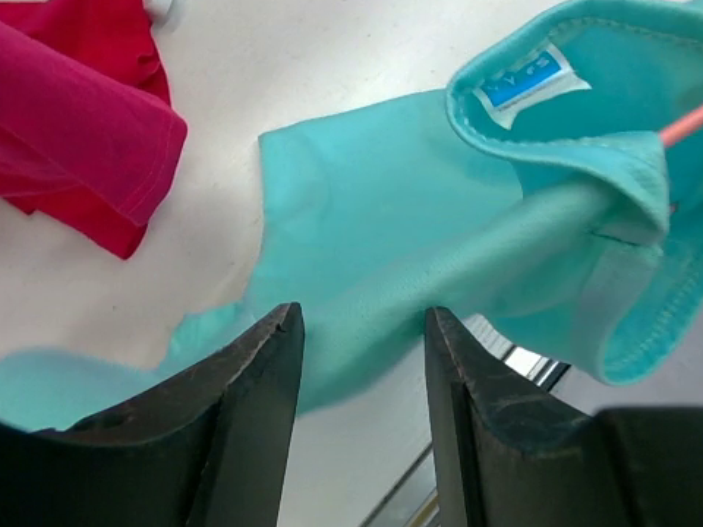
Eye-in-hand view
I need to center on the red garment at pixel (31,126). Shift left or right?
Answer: left
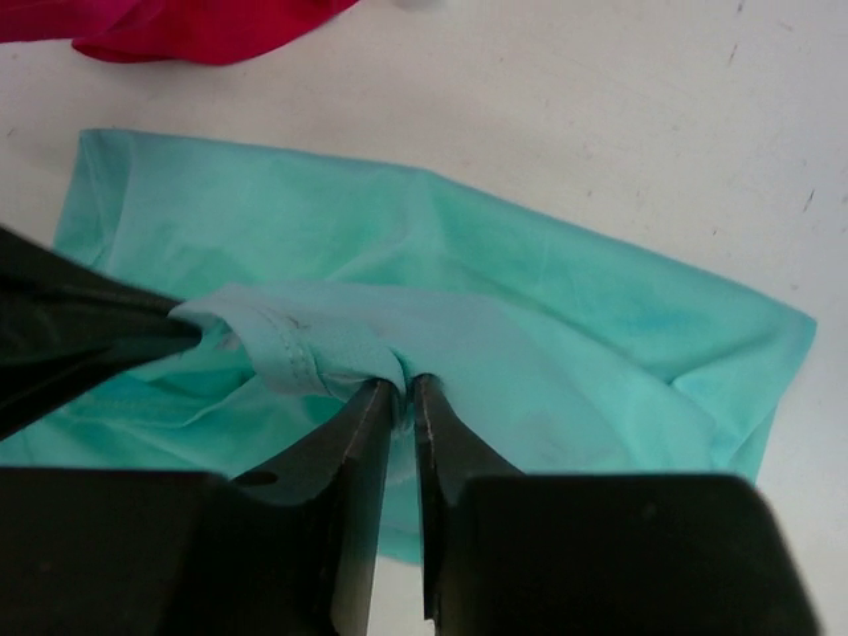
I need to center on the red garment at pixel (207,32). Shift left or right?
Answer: left
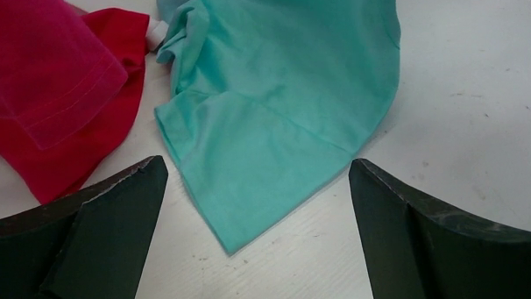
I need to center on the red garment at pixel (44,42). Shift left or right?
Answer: left
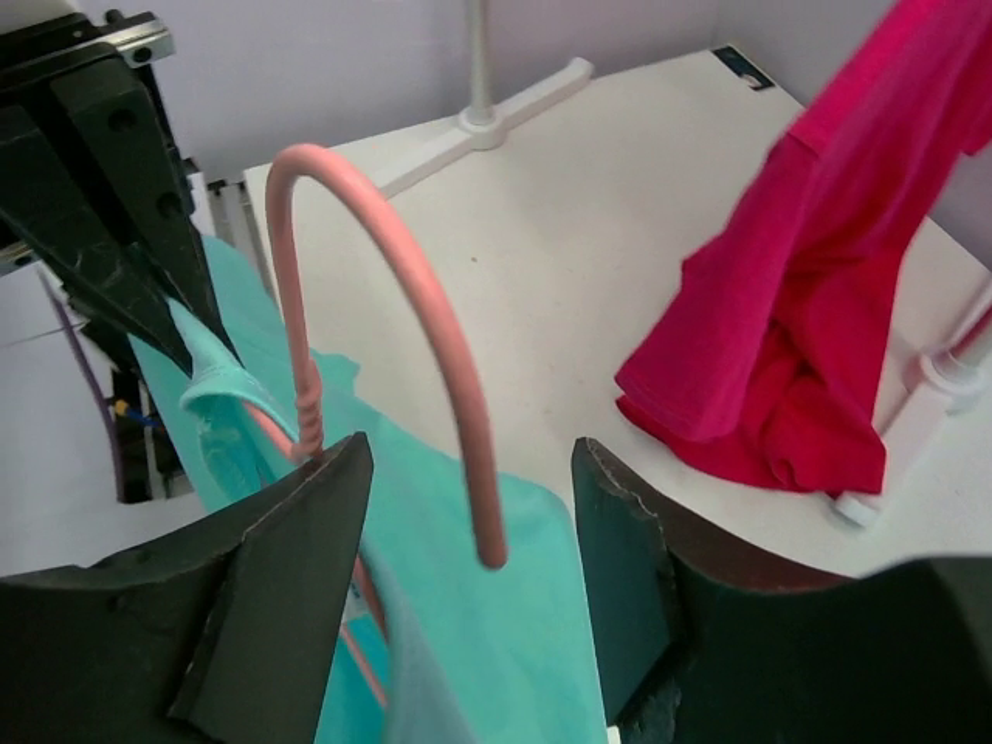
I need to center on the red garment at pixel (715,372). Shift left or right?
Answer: right
